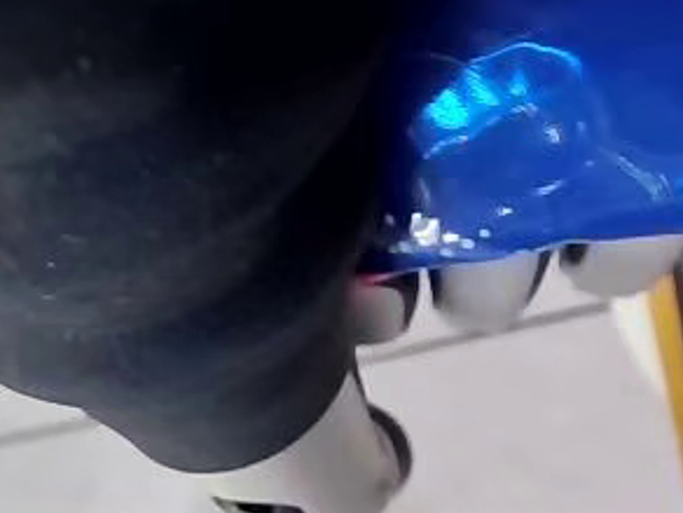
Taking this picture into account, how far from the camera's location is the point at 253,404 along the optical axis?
8.1 cm

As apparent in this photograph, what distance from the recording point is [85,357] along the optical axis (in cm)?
7.1

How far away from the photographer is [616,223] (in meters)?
0.078

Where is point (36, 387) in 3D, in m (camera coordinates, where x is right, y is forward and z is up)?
(-0.032, 0.076, -0.014)

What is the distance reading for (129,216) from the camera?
0.060m

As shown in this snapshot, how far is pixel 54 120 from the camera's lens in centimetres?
5.4

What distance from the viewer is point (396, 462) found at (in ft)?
0.383

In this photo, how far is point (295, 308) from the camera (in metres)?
0.074

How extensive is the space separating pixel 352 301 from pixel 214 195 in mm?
32

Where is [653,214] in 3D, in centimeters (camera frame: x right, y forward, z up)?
(3.5, 7.6, 0.5)

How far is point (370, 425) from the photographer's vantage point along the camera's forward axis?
0.108m

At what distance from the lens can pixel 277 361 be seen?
77mm

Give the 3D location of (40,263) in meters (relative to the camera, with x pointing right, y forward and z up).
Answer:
(-0.025, 0.063, -0.001)
